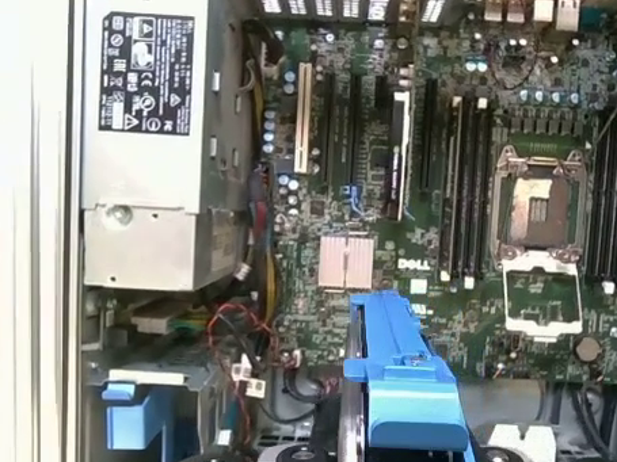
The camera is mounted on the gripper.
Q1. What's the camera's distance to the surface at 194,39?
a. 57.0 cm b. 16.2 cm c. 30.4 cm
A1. c

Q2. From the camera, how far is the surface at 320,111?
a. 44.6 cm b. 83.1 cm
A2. a

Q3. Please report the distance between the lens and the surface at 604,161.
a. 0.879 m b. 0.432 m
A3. b

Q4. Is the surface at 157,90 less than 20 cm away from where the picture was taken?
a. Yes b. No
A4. b

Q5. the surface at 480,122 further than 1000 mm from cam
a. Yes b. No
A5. b

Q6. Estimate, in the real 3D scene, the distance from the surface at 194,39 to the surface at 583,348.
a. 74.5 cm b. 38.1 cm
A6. b

